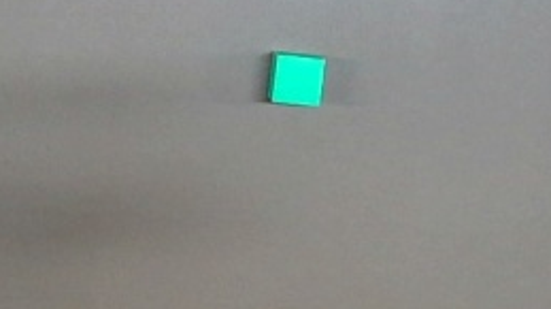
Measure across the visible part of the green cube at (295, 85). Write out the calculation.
Real size ≈ 3.7 cm
Opposite edges: (294, 106), (299, 55)
Apparent size = sqrt((299 - 294)^2 + (106 - 55)^2) = 51 px
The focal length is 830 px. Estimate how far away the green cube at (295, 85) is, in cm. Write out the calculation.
Distance from the camera = focal length * real size / apparent size = 830 * 3.7 / 51 = 60.2 cm
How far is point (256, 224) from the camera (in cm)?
64.6
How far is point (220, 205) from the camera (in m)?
0.643
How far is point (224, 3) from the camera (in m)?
0.620
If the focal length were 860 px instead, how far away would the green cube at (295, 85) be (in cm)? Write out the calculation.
Distance from the camera = focal length * real size / apparent size = 860 * 3.7 / 51 = 62.4 cm
